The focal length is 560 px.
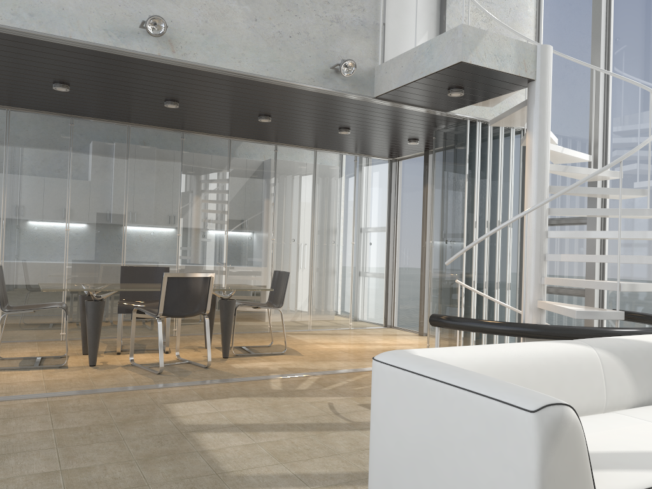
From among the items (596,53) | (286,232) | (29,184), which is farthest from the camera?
(286,232)

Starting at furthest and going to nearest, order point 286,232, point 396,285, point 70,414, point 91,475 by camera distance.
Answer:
point 396,285, point 286,232, point 70,414, point 91,475

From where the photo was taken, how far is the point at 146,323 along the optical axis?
7210 mm

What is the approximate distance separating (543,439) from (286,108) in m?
4.99

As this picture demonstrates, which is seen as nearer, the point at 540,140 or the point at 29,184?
the point at 540,140

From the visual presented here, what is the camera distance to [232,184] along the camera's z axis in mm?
7780

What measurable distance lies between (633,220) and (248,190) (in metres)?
4.74

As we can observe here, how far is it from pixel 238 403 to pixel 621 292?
12.9 ft

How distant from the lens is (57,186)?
6699 mm

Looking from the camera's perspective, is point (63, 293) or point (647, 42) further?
point (63, 293)

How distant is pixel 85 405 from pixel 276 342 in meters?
3.29

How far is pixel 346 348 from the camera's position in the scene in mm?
6857

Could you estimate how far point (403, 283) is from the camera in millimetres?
8827

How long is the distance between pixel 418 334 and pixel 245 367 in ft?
11.6

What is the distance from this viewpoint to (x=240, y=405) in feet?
13.7

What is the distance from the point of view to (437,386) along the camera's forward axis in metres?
2.07

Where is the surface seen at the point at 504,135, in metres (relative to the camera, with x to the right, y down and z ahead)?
(2.09, -1.28, 6.61)

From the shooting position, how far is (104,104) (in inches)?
243

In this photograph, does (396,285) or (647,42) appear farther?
(396,285)

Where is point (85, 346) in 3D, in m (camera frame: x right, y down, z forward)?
(-2.51, 1.06, 5.88)

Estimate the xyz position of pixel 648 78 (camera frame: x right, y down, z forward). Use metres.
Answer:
(3.13, -1.61, 5.48)

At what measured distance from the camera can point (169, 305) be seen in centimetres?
517

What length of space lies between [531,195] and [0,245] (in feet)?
18.8
